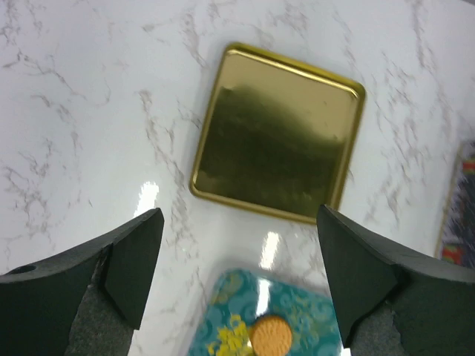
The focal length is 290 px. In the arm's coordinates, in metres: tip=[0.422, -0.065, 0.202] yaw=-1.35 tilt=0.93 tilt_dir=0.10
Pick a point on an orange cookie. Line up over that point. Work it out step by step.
Orange cookie: at (271, 335)
Spot straight below the gripper: (215, 202)
Error right in the picture ≈ 0.062 m
Error up in the picture ≈ -0.149 m
Picture right, in the arm's axes = (cos(yaw), sin(yaw)) = (cos(-1.35), sin(-1.35)) = (0.219, -0.976)
Picture up, in the arm's axes = (-sin(yaw), cos(yaw)) = (0.976, 0.219)
Move = error right * picture right + error up * picture up = 0.062 * (0.219, -0.976) + (-0.149) * (0.976, 0.219) = (-0.132, -0.093) m
New position = tip + move = (0.422, -0.065) + (-0.132, -0.093) = (0.290, -0.158) m
Length of the move = sqrt((-0.132)^2 + (-0.093)^2) = 0.161 m
Lined up before the move (within 0.02 m)? 0.161 >= 0.02, so no
